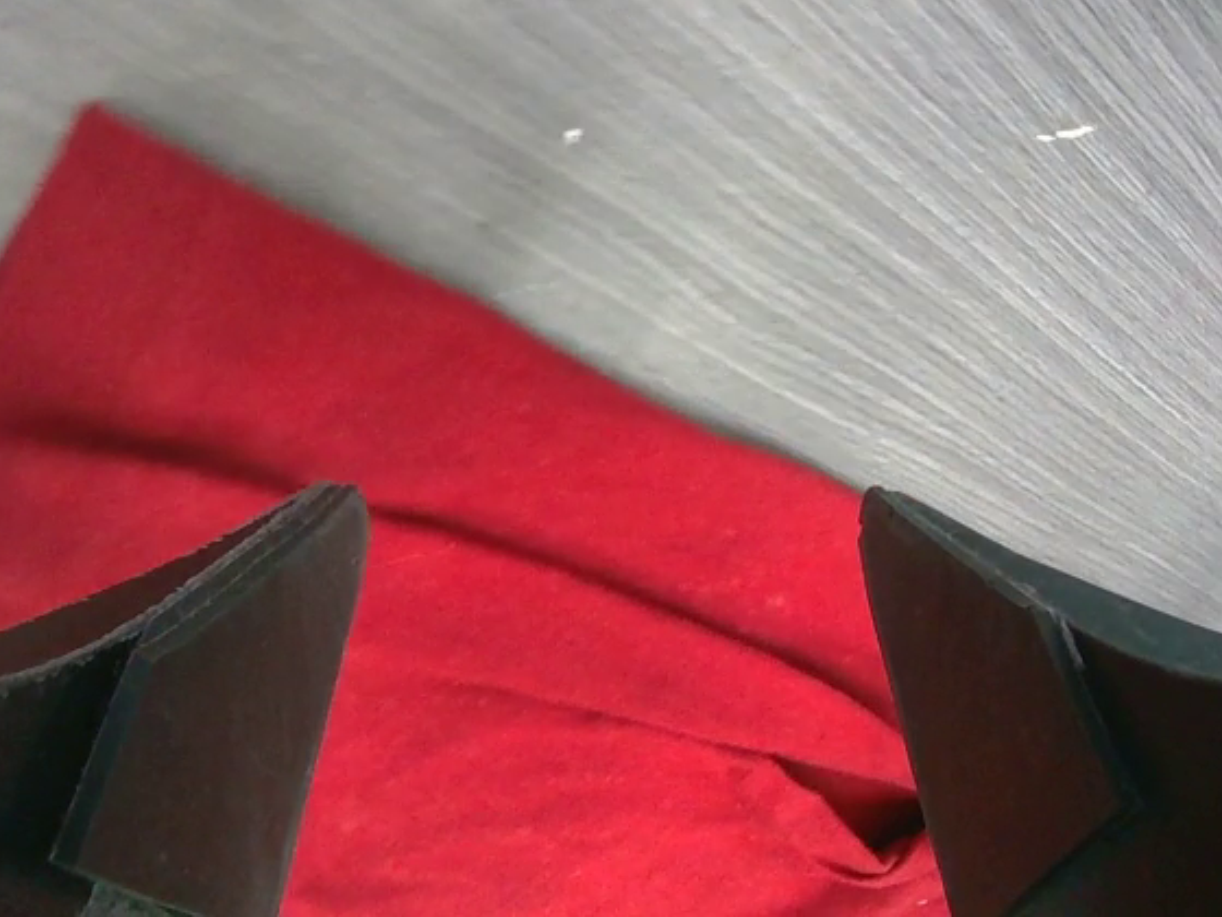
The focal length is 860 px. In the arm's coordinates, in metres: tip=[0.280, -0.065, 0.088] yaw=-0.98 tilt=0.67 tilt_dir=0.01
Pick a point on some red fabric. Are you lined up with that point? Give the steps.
Red fabric: at (612, 704)
Where the gripper would land if lowered vertically: (499, 386)
Error right in the picture ≈ 0.029 m
Error up in the picture ≈ -0.105 m
Picture right, in the arm's axes = (cos(yaw), sin(yaw)) = (cos(-0.98), sin(-0.98)) = (0.557, -0.830)
Picture up, in the arm's axes = (-sin(yaw), cos(yaw)) = (0.830, 0.557)
Move = error right × picture right + error up × picture up = 0.029 × (0.557, -0.830) + (-0.105) × (0.830, 0.557) = (-0.071, -0.083) m
Target = tip + move = (0.280, -0.065) + (-0.071, -0.083) = (0.209, -0.148) m
Length of the move = √((-0.071)² + (-0.083)²) = 0.109 m
Lined up (within 0.02 m)? 0.109 ≥ 0.02, so no
